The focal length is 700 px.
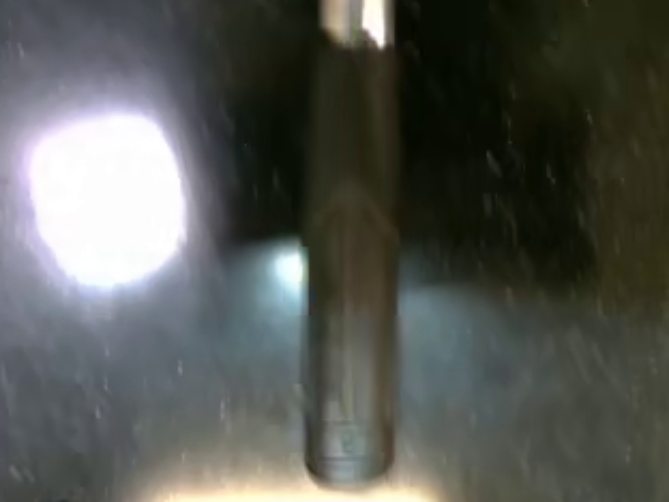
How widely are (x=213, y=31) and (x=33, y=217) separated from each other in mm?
43

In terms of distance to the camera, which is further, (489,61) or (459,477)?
(459,477)

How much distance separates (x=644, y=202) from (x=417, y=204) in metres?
0.038

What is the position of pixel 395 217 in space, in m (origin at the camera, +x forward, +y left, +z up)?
(0.112, -0.010, 0.005)

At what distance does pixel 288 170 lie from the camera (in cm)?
11.6

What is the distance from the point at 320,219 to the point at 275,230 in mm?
13

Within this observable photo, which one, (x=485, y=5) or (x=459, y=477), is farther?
(x=459, y=477)

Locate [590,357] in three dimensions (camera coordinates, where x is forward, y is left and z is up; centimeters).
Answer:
(12.4, -4.7, -1.9)

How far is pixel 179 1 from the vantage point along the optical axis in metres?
0.109

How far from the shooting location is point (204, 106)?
11.3 cm

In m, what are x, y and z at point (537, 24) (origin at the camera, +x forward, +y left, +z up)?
(0.106, -0.031, 0.034)

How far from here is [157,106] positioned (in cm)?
11.4

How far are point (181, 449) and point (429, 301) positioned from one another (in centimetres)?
5.5

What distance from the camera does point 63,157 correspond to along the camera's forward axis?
0.117 meters

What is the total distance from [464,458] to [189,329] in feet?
0.187

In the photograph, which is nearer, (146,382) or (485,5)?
(485,5)

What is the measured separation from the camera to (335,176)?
10.7 cm

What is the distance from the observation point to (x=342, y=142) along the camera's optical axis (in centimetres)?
10.6

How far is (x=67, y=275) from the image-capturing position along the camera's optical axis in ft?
0.408

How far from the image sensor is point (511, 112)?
111mm

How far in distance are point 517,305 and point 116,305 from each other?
70 millimetres
